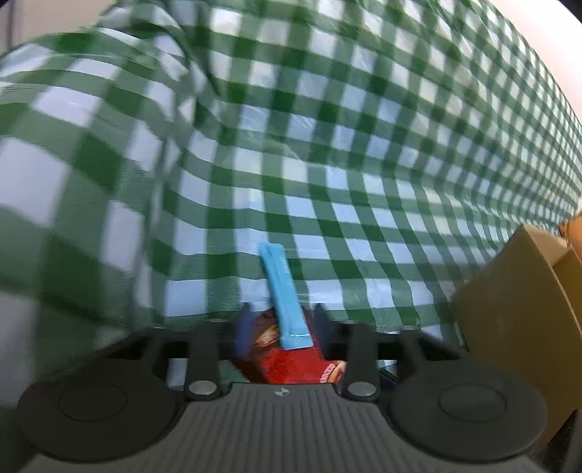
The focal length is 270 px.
Which is the closer of the two, the spot at pixel (441, 221) or the brown cardboard box @ (509, 320)? Answer: the brown cardboard box @ (509, 320)
Figure out the depth difference between the green-and-white checked cloth @ (363, 153) and the closer red coffee sachet @ (291, 360) Answer: about 17.6 centimetres
Could you estimate how far the spot at pixel (436, 222) is from the camera? Answer: about 37.6 centimetres
